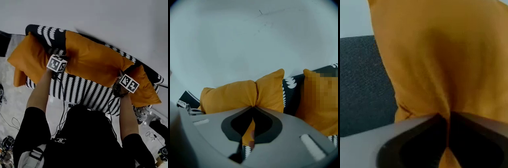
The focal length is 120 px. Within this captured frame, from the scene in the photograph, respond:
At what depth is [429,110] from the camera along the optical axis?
0.11 metres

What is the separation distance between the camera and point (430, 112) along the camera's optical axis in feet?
0.37

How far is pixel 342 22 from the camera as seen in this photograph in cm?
19.4

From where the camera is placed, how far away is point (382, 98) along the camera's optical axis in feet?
0.89

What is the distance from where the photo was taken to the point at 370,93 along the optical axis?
0.833ft

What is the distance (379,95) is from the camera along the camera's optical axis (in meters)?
0.27

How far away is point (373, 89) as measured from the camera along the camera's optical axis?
0.25 meters

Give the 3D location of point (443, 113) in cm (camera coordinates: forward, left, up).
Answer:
(11.0, -1.7, -2.7)

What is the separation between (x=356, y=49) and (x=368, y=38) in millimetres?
30

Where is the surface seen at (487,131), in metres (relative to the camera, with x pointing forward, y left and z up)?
(0.075, -0.041, -0.033)

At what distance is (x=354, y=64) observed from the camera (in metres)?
0.21

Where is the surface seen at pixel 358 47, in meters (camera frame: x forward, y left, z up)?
(0.205, 0.119, 0.061)

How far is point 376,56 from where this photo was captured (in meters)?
0.22

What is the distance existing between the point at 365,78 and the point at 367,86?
1.7 centimetres
